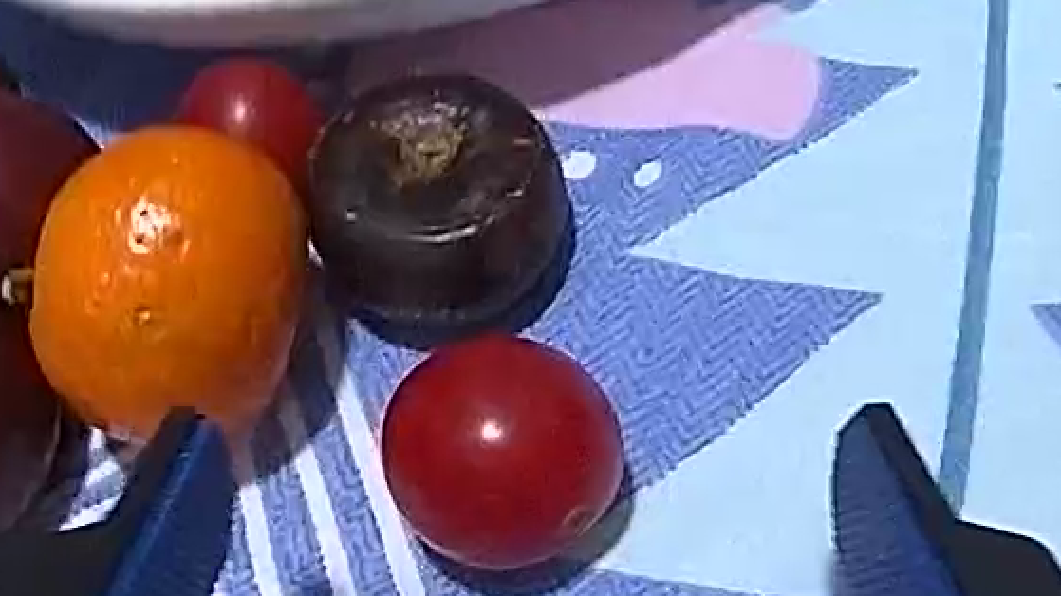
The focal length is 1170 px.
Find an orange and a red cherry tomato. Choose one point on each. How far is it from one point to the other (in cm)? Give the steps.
Orange: pixel (171, 279), depth ≈ 14.6 cm
Red cherry tomato: pixel (503, 450), depth ≈ 13.6 cm
Difference across the image ≈ 4.7 cm
Depth difference = 14.6 - 13.6 = 1.0 cm
Straight-line distance = √(difference across the image² + depth difference²) = √(4.7² + 1.0²) = 4.8 cm
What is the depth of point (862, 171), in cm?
19.1
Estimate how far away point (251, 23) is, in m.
0.196
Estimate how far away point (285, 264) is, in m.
0.157
